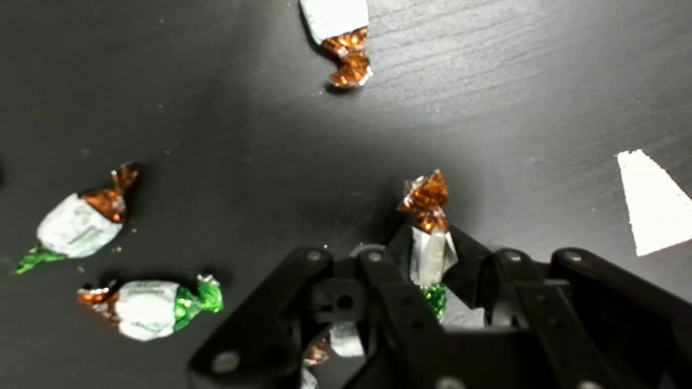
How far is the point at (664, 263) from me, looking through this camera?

18.4 centimetres

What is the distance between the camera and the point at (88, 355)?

16.8 centimetres

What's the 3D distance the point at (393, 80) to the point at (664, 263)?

15.2 centimetres

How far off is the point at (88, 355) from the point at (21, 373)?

2.8 centimetres

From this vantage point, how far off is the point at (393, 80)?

16.0 centimetres

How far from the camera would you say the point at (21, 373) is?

16.7 centimetres

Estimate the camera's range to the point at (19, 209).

15.6 centimetres

